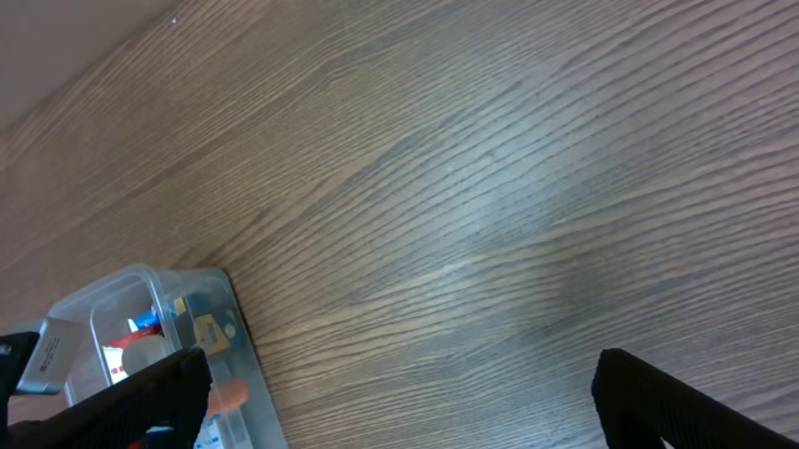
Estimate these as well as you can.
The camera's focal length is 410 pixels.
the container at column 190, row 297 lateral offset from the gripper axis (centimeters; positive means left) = 18.6
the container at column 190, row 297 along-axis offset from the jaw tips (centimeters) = 22.9
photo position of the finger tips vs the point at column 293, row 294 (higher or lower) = lower
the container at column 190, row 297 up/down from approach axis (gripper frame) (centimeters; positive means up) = -14.0
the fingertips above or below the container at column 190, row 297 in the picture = below
